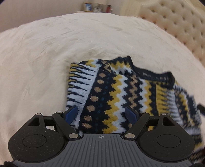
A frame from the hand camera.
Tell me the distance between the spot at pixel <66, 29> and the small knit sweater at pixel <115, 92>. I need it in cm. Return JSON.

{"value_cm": 29.4}

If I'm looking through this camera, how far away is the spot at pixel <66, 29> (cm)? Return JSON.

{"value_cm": 29.0}

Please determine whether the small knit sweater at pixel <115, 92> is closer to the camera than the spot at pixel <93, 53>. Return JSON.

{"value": true}

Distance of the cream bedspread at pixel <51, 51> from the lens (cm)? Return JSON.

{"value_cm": 19.6}

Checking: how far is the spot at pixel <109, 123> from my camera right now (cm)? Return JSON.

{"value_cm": 12.5}

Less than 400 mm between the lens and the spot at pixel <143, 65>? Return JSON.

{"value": true}

